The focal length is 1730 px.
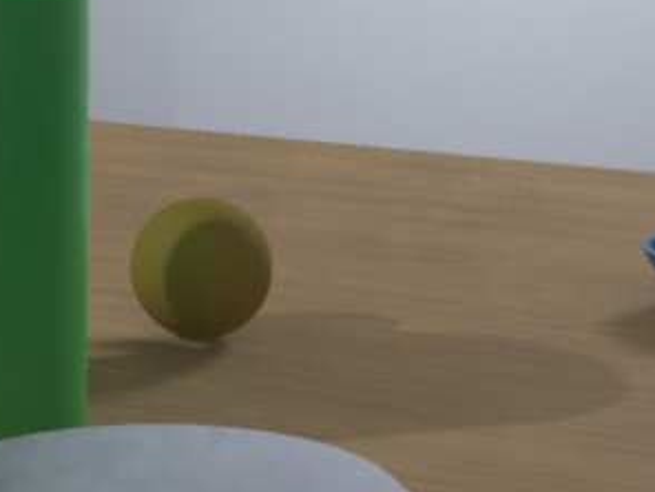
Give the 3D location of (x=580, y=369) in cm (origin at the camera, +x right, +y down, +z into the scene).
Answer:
(7.4, 3.6, 50.4)

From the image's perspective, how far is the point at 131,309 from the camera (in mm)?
568

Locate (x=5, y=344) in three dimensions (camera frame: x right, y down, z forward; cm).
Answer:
(-7.2, 2.2, 39.4)

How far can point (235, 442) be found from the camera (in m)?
0.297

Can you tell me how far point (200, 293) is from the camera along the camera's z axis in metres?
0.507

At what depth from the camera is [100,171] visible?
89.5 centimetres

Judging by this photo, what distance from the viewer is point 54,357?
1.336ft

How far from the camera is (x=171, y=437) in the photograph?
299mm

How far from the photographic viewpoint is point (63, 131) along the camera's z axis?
40.1 centimetres

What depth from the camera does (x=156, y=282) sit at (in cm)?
51.0

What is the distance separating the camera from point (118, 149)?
0.990 m

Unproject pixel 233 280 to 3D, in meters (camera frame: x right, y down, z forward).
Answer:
(-0.027, 0.010, 0.509)
